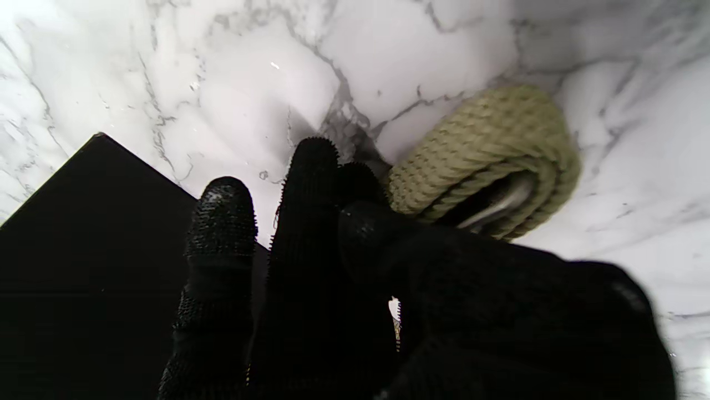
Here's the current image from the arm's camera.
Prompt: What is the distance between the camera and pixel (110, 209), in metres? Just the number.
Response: 0.154

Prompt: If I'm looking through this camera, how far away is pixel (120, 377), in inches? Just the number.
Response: 5.5

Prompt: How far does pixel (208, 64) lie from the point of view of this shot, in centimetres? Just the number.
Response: 11.3

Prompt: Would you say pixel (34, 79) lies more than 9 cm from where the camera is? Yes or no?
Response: yes

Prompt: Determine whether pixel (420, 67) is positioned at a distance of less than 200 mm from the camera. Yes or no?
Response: yes

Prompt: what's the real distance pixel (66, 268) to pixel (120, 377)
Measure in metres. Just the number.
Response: 0.056

